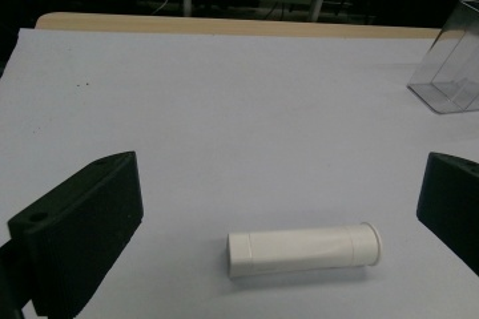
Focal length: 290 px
[request] Find the true width of the small white plastic cylindrical tube. Report lengths in cm. Round it.
[reply] 2
[request] Can you estimate how long the small white plastic cylindrical tube is (cm)? Round it.
[reply] 9
[request] Estimate how far from the lens the small white plastic cylindrical tube is. Report lengths in cm. Round it.
[reply] 16
